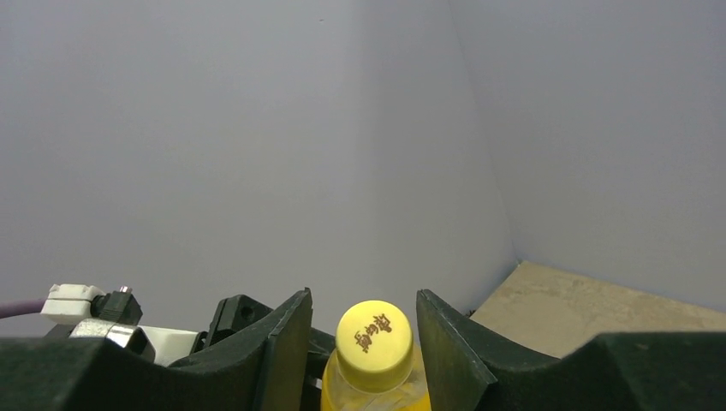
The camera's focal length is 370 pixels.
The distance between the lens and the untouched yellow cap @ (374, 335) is 140 millimeters.
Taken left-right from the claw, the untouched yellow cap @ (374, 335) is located 4 millimeters to the right.
